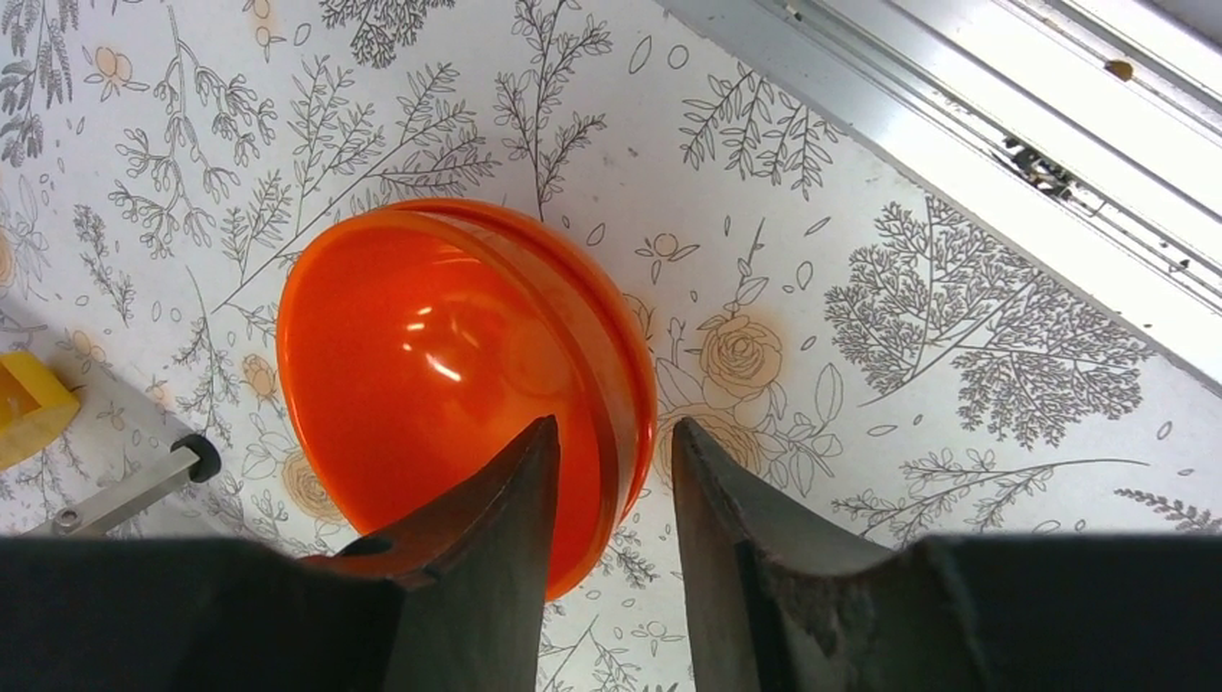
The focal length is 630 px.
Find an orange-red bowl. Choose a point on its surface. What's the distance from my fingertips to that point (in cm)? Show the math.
Where the fingertips would meet: at (613, 430), depth ~ 14.9 cm
Orange-red bowl: at (460, 332), depth ~ 19.1 cm
Forward = object depth - fingertip depth = 19.1 - 14.9 = 4.2 cm
Right of the fingertips ~ -4.7 cm
Down from the fingertips ~ -2.5 cm
Total distance = sqrt(forward**2 + right**2 + down**2) = sqrt(4.2**2 + (-4.7)**2 + (-2.5)**2) = 6.8 cm
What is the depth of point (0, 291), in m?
0.30
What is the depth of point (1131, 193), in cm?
16.1
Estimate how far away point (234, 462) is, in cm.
29.6
